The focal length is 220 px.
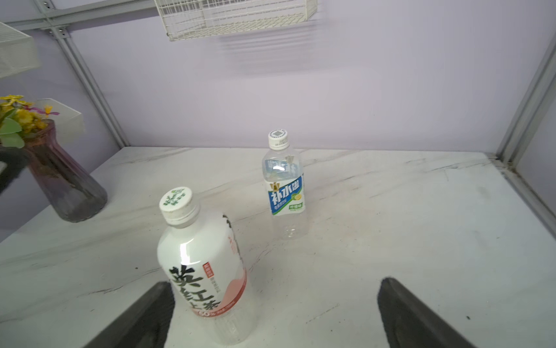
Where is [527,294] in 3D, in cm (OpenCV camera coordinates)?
(34.1, 15.3, 31.3)

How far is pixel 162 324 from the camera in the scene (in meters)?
0.09

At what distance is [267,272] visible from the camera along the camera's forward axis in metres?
0.38

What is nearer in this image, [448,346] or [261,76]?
[448,346]

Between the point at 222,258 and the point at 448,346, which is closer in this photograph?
the point at 448,346

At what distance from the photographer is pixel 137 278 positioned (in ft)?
1.31

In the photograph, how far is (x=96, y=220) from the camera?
1.731ft

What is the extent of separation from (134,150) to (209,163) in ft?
1.10

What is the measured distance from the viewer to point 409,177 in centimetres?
50.4

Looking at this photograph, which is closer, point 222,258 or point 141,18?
point 222,258

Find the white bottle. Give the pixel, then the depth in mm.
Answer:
(201, 266), 197 mm

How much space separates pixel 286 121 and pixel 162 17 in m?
0.36

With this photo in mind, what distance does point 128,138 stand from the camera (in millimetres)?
819

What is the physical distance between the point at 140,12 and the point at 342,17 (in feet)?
1.66

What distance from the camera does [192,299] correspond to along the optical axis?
221 millimetres

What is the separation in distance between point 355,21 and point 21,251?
0.87 meters

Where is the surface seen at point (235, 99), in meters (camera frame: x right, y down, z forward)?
(-0.123, -0.203, 0.626)

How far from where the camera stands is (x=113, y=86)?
695mm
